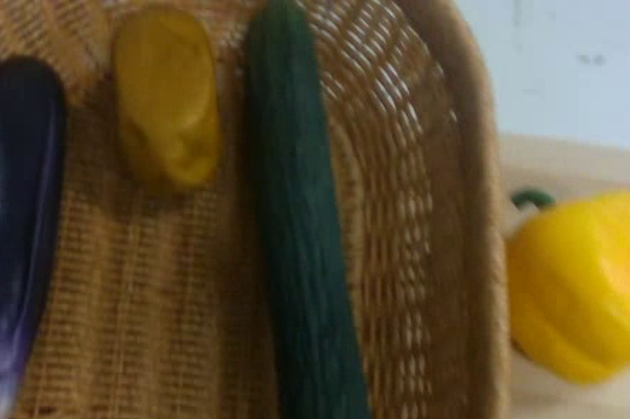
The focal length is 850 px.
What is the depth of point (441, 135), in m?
0.40
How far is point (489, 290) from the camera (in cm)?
34.5
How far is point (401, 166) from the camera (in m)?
0.42
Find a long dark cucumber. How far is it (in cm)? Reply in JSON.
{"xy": [312, 309], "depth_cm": 34.8}
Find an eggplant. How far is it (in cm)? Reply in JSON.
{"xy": [7, 239], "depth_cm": 37.2}
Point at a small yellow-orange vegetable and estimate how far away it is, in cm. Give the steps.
Location: (166, 98)
Endpoints: (117, 104), (217, 96)
Size in the image = √((217 − 117)² + (104 − 96)²) = 100 px
Actual size ≈ 4.5 cm
Distance from the camera = focal length × actual size ÷ size in the image = 850 × 4.5 ÷ 100 = 38.2 cm
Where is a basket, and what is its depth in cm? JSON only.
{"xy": [140, 381], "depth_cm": 38.8}
